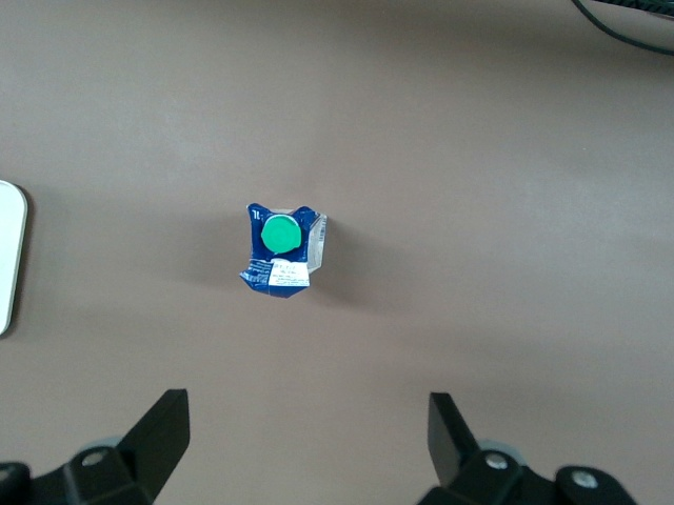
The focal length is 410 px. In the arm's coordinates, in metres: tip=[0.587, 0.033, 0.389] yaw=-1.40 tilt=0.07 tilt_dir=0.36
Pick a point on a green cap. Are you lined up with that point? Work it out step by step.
Green cap: at (281, 231)
Spot straight below the gripper: (332, 284)
Error right in the image ≈ -0.039 m
Error up in the image ≈ 0.070 m
Image right, in the arm's axes = (cos(yaw), sin(yaw)) = (cos(-1.40), sin(-1.40)) = (0.170, -0.985)
Image up, in the arm's axes = (-sin(yaw), cos(yaw)) = (0.985, 0.170)
Move = error right · image right + error up · image up = -0.039 · (0.170, -0.985) + 0.070 · (0.985, 0.170) = (0.062, 0.050) m
Goal = tip + move = (0.587, 0.033) + (0.062, 0.050) = (0.649, 0.083) m
Length of the move = √(0.062² + 0.050²) = 0.080 m
Lined up (within 0.02 m)? 0.080 ≥ 0.02, so no
